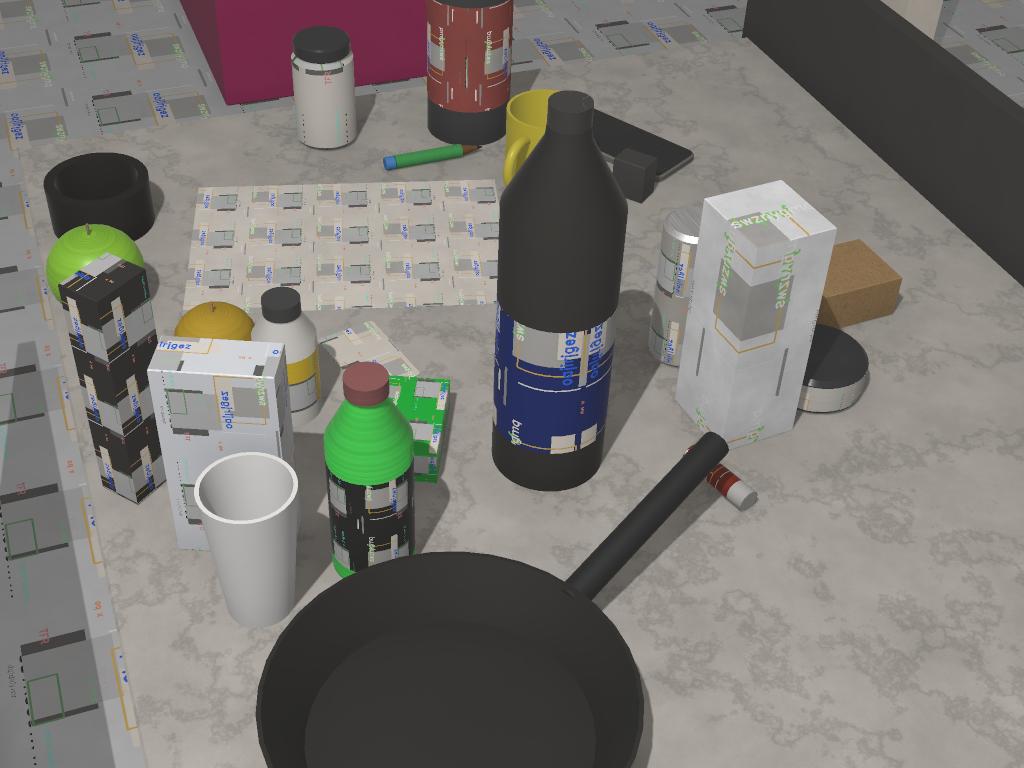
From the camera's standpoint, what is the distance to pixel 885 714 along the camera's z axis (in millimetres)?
901

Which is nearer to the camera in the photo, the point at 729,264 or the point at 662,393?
the point at 729,264

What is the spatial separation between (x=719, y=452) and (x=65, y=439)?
1668 mm

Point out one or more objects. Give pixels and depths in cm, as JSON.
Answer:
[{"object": "bottle", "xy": [369, 474], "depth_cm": 89.7}, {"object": "cup", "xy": [255, 544], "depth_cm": 87.5}]

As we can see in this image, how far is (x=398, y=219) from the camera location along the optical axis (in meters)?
1.330

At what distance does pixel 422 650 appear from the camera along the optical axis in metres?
0.924

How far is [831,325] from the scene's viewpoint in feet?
3.977

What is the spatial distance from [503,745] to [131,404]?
358 millimetres

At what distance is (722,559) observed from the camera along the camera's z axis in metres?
1.002

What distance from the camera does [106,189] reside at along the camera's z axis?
52.41 inches

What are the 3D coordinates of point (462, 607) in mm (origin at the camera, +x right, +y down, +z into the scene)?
(-34, 154, 943)

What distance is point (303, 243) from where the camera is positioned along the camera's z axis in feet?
4.243

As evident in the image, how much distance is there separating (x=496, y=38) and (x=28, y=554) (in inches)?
49.56

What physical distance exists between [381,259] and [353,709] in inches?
20.14

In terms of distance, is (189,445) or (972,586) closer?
(189,445)

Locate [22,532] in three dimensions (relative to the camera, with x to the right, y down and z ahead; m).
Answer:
(-0.791, 0.240, 2.204)

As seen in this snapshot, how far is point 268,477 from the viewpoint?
36.05 inches

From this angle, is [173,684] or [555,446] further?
[555,446]
